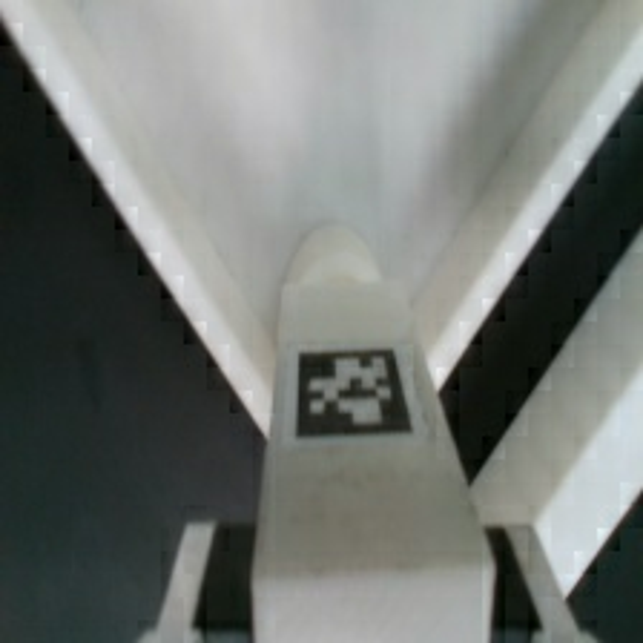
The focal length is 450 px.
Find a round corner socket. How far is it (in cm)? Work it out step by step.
Position in the image: (331, 254)
Endpoints: (297, 255), (371, 255)
Span in pixels = 371 − 297 = 74 px
Real span ≈ 2.4 cm
Depth = focal length × real span / span in pixels = 450 × 2.4 / 74 = 14.6 cm
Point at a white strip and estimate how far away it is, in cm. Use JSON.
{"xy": [604, 70], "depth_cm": 12.5}
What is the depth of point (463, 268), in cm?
13.8
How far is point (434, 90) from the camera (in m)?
0.144
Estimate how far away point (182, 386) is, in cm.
15.6
